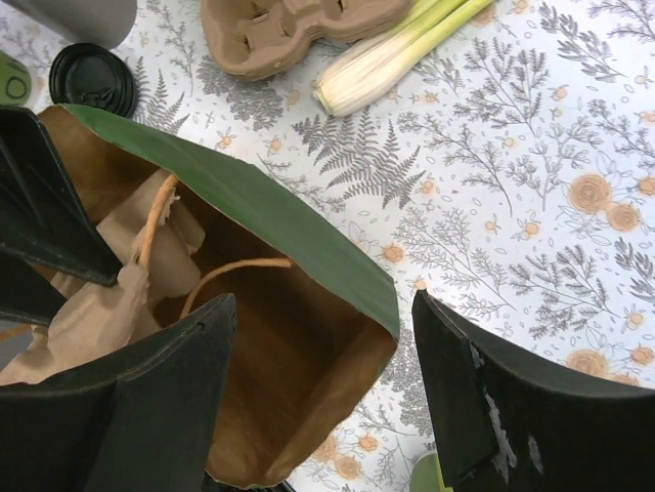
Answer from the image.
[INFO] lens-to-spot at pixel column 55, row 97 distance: 467 mm.
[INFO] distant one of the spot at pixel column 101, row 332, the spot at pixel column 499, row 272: The spot at pixel column 499, row 272.
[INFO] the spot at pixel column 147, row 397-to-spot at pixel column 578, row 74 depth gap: 328 mm.
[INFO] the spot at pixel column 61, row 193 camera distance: 173 mm.
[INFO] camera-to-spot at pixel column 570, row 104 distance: 410 mm.
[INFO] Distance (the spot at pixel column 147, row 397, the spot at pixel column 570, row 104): 473 mm.
